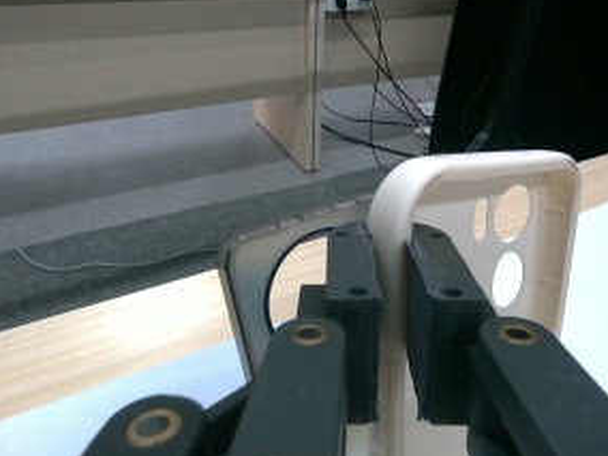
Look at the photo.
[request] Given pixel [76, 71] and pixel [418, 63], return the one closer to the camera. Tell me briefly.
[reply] Closer: pixel [76, 71]
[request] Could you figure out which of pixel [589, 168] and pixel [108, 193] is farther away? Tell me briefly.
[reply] Probably pixel [108, 193].
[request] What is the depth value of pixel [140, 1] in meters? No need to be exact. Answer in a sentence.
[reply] It's roughly 1.3 m from the lens.
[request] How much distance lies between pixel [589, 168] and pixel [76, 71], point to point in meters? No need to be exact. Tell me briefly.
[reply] About 1.3 m apart.
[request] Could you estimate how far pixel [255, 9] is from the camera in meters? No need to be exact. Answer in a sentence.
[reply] It's about 1.4 m away.
